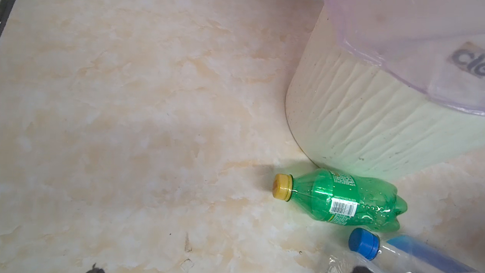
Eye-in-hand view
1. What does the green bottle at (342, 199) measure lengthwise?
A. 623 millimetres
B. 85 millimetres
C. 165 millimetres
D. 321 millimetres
C. 165 millimetres
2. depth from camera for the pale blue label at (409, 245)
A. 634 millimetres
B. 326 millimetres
B. 326 millimetres
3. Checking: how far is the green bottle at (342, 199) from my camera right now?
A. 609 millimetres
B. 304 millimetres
B. 304 millimetres
